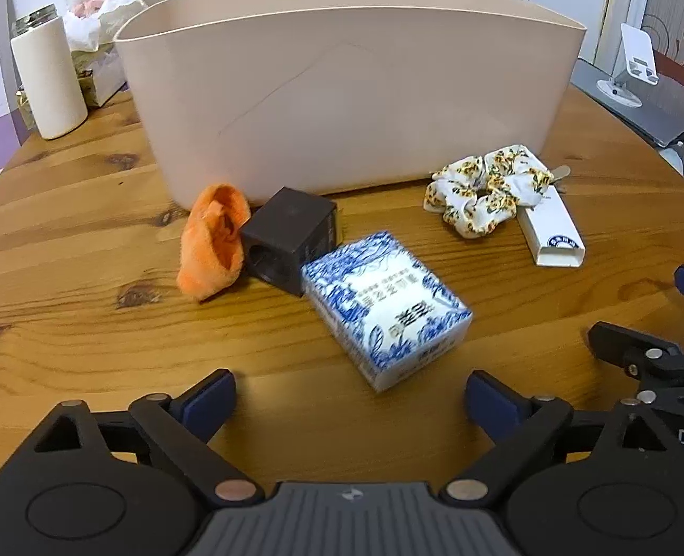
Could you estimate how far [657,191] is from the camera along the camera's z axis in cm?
26.2

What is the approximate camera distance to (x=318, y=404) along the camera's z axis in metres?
0.151

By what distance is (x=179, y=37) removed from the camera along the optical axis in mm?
131

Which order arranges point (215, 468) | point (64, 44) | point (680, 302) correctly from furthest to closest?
point (64, 44) → point (680, 302) → point (215, 468)

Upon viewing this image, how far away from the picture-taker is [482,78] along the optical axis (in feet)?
0.608

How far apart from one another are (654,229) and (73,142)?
533 millimetres

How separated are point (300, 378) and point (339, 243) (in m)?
0.081

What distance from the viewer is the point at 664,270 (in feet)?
0.649

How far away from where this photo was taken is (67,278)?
197 mm

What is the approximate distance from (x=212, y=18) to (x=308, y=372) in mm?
302

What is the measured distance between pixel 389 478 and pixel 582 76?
74.8 cm

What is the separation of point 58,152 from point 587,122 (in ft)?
1.818

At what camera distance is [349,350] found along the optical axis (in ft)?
0.525

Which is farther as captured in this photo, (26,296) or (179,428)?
(26,296)

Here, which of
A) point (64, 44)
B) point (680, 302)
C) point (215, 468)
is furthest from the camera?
point (64, 44)

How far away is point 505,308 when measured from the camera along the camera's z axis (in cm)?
18.1

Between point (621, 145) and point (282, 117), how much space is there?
0.348 meters

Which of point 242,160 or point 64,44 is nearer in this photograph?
point 242,160

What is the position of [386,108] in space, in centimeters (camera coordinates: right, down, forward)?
(2.3, -8.7, 18.8)

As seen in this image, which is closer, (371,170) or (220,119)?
(220,119)

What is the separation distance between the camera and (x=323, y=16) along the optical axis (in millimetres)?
140

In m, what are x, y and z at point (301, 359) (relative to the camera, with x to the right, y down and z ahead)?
(-0.017, 0.035, 0.165)

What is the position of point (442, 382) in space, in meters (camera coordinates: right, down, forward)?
(0.042, 0.044, 0.156)
